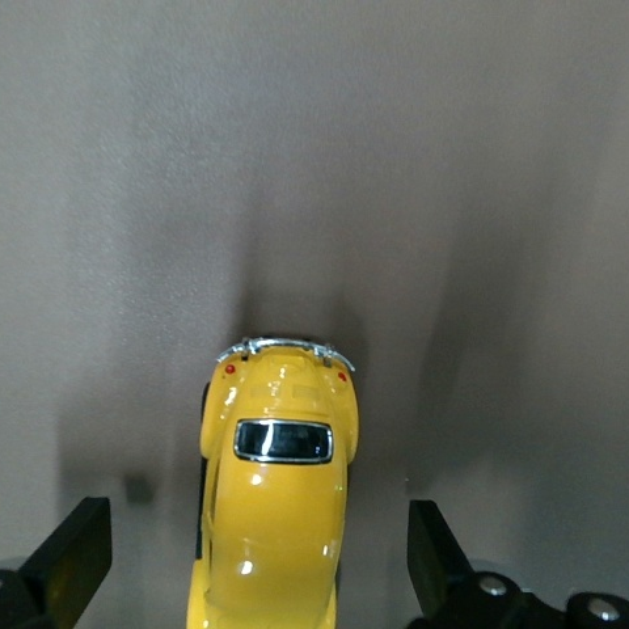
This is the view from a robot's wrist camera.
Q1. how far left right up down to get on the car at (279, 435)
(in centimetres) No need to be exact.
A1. 1 cm to the right and 4 cm up

